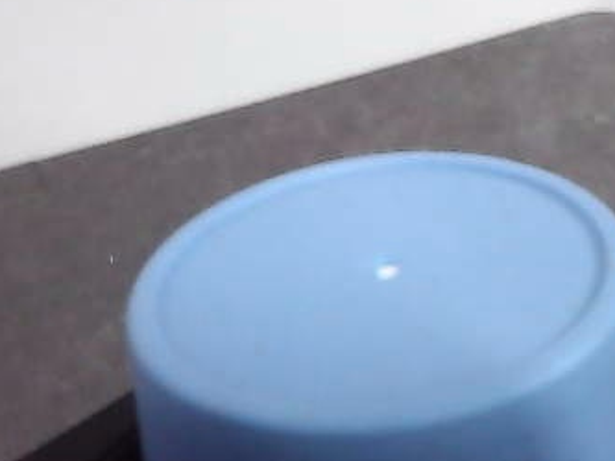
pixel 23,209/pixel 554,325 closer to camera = pixel 554,325
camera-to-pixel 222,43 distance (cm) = 63
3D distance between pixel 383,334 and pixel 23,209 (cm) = 51
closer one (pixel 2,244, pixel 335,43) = pixel 2,244
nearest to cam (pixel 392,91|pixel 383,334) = pixel 383,334
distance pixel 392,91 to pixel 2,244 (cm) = 31
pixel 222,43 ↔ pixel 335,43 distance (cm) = 10
